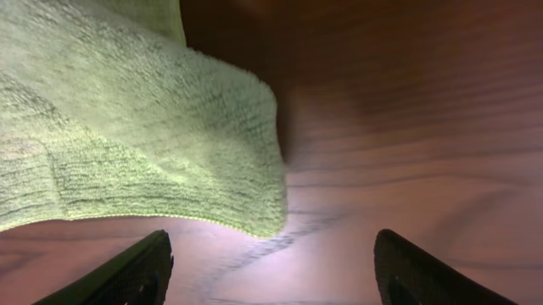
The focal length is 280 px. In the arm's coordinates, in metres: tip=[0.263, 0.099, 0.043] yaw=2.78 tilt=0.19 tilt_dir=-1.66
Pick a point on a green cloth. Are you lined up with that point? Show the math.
Green cloth: pixel (138, 135)
Spot straight below the gripper: (271, 219)
Offset right in the image ≈ -0.053 m
Offset up in the image ≈ 0.036 m
Image right, in the arm's axes = (cos(yaw), sin(yaw)) = (cos(2.78), sin(2.78)) = (-0.935, 0.354)
Image up, in the arm's axes = (-sin(yaw), cos(yaw)) = (-0.354, -0.935)
Move = offset right · image right + offset up · image up = -0.053 · (-0.935, 0.354) + 0.036 · (-0.354, -0.935) = (0.037, -0.052) m
Target = tip + move = (0.263, 0.099) + (0.037, -0.052) = (0.300, 0.047) m
Length of the move = √(0.037² + (-0.052)²) = 0.064 m
Lined up (within 0.02 m)? 0.064 ≥ 0.02, so no
